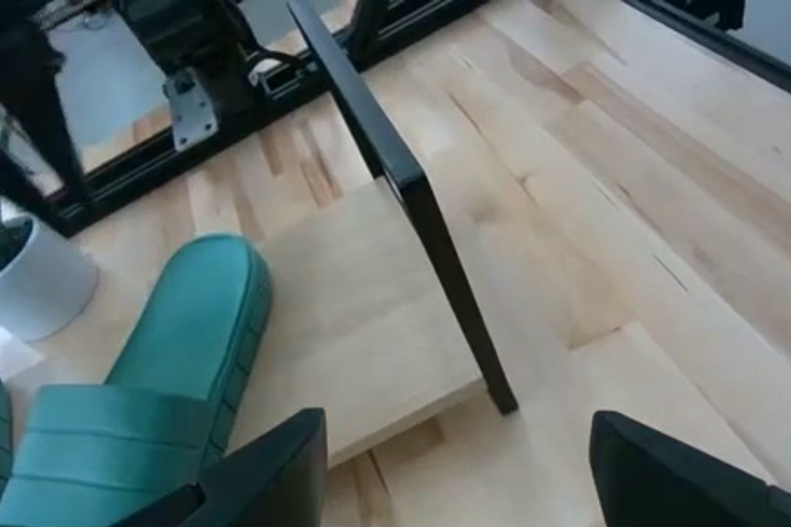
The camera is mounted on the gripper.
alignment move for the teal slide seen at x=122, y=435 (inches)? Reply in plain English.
6.4 inches left and 4.0 inches down should do it.
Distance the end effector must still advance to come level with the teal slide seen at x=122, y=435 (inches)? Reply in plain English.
7.0 inches more.
